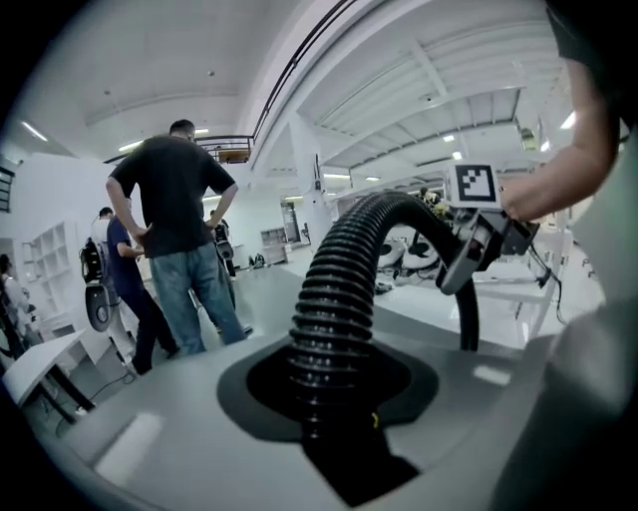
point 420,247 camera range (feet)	4
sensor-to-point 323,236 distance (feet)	6
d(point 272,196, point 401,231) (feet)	16
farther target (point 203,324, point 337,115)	point 337,115
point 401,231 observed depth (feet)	4
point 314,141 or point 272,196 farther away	point 272,196
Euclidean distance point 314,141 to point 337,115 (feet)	3
